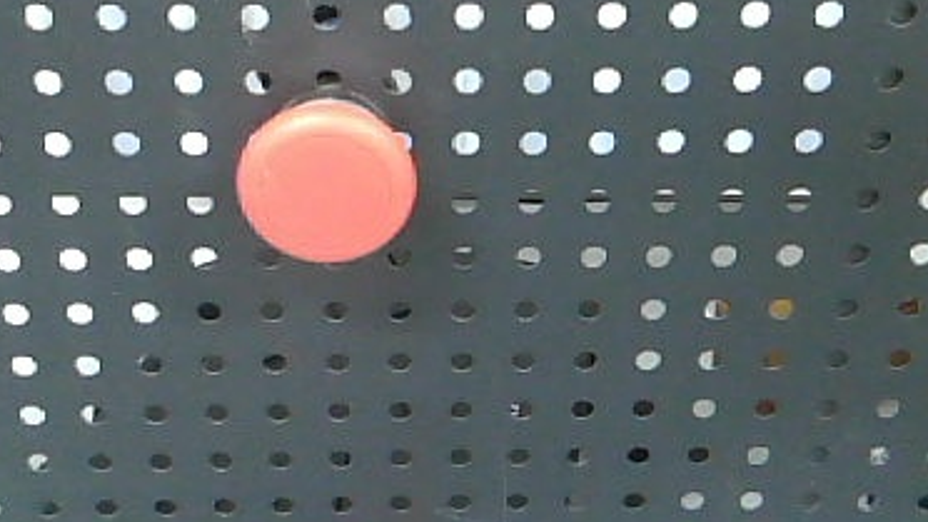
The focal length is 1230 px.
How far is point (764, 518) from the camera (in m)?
0.34
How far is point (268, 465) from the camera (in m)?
0.33
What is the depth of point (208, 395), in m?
0.32
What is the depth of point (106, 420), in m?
0.32
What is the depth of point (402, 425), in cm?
32.2
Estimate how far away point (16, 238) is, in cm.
29.6
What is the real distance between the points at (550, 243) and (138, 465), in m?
0.13
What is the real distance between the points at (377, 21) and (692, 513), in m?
0.17
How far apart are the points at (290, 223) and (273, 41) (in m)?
0.04
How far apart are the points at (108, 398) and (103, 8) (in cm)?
10.7
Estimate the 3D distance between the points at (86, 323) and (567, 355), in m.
0.12
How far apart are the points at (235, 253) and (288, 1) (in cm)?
6.6
